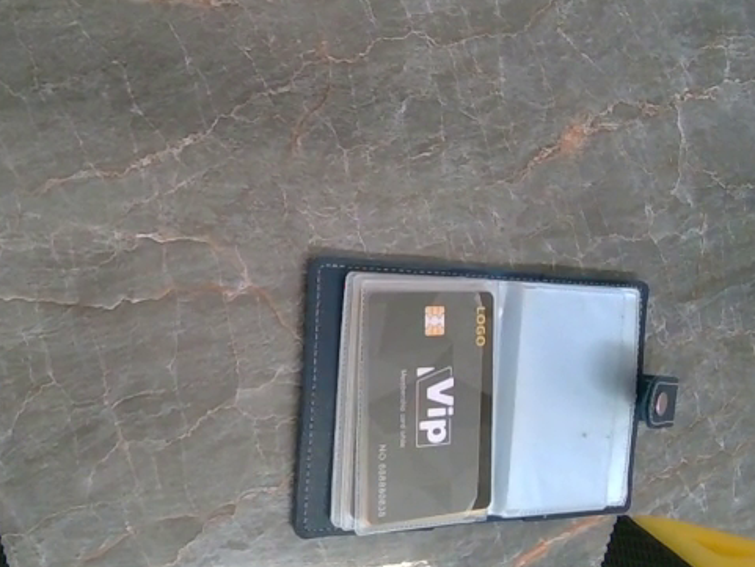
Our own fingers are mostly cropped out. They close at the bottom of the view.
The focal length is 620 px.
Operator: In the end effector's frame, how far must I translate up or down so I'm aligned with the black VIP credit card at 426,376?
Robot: 2.0 inches down
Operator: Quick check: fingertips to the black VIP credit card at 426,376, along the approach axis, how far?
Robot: 5.1 inches
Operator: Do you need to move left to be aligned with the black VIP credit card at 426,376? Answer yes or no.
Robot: No
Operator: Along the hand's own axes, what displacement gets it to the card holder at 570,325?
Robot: 4.3 inches right / 1.7 inches down / 6.2 inches forward
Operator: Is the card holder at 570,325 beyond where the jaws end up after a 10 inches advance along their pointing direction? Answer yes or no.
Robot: No
